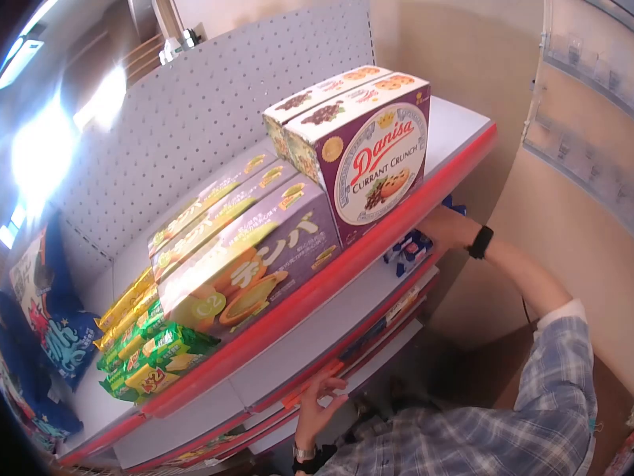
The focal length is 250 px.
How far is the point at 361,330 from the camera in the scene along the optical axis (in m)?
0.510

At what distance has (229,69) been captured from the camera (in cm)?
29.8

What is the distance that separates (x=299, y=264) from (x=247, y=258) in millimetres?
56

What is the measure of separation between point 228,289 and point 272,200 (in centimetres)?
7.2

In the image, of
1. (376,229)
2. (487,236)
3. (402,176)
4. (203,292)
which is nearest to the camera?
(203,292)

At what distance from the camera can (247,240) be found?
15.5cm

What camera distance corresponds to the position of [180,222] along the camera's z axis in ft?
0.609

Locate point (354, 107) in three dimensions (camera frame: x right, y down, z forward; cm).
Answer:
(2.4, -8.9, 14.9)

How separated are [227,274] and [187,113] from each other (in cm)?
29.8

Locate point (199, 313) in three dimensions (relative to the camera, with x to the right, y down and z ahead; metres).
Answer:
(-0.087, 0.055, 0.158)

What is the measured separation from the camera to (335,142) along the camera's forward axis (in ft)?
0.479

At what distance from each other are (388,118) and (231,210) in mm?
135

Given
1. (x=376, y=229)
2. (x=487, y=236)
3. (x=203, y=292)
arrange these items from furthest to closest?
(x=487, y=236)
(x=376, y=229)
(x=203, y=292)

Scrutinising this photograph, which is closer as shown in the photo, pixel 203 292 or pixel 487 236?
pixel 203 292

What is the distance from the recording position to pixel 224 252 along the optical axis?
155 mm

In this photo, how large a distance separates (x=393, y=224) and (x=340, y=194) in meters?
0.102

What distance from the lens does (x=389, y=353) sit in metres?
1.340

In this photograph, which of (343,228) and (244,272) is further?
(343,228)

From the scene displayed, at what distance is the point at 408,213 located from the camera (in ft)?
0.865

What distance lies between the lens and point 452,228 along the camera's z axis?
0.404 m

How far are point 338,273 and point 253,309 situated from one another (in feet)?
0.304

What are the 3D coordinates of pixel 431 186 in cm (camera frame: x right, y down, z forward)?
(13.7, -6.1, 26.6)
